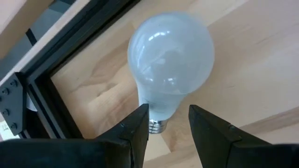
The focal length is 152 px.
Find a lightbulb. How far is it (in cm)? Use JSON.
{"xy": [170, 61], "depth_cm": 9.1}
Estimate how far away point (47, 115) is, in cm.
17.0
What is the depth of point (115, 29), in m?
0.139
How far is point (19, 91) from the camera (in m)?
0.169
